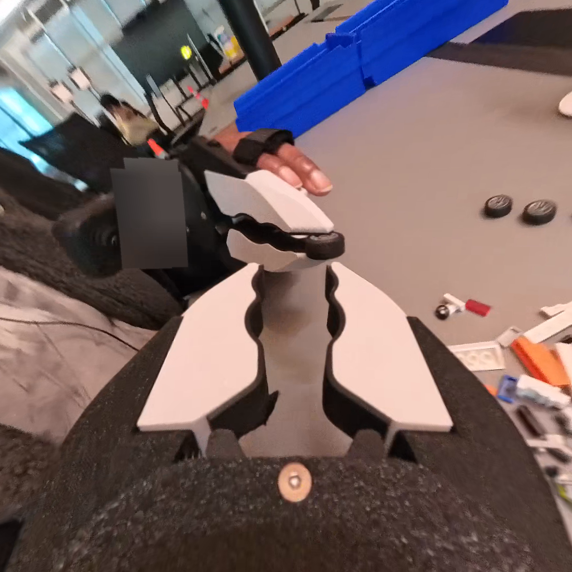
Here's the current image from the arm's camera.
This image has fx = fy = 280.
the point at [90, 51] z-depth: 187.8 inches
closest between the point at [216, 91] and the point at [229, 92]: The point at [229, 92]
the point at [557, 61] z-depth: 13.4 inches
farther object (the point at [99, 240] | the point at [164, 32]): The point at [164, 32]
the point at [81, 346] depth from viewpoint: 9.6 inches
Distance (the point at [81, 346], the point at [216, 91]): 62.6 inches
